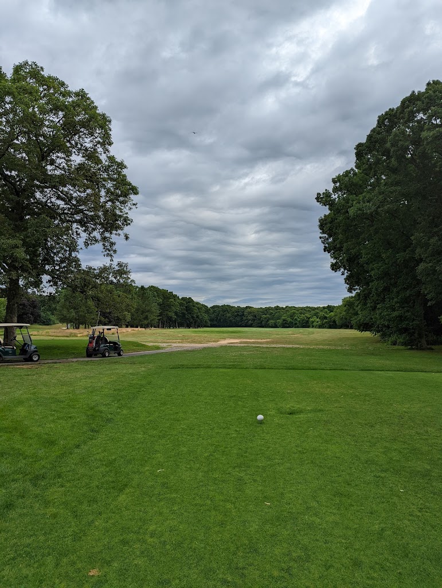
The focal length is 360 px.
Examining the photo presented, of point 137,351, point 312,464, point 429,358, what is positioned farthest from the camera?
point 137,351

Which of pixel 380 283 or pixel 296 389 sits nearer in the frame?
pixel 296 389

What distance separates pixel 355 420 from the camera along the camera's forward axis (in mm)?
8211

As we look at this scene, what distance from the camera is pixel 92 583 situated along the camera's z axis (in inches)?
131

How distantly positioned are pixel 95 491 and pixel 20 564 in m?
1.48

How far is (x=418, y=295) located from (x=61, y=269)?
31.2 meters

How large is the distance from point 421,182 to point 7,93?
94.4 feet

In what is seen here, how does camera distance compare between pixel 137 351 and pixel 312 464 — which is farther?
pixel 137 351

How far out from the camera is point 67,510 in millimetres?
4598

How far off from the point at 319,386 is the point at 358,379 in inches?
102

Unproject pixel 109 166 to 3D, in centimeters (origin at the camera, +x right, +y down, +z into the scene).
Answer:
(-894, -1021, 2881)

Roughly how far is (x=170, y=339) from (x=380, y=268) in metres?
39.2

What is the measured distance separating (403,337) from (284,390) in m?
26.9

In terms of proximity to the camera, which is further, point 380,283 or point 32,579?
point 380,283

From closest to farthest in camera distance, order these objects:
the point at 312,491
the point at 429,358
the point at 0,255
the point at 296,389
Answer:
the point at 312,491 < the point at 296,389 < the point at 0,255 < the point at 429,358

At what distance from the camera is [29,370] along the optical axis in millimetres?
16172

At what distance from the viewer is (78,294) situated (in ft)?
91.9

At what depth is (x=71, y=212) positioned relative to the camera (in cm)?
2717

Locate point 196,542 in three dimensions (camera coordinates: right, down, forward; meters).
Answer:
(-0.26, 2.67, 3.86)

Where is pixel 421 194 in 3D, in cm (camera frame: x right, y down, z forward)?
(1536, -761, 2744)

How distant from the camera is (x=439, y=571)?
344cm

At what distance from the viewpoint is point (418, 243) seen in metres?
27.4

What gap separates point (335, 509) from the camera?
4.50m
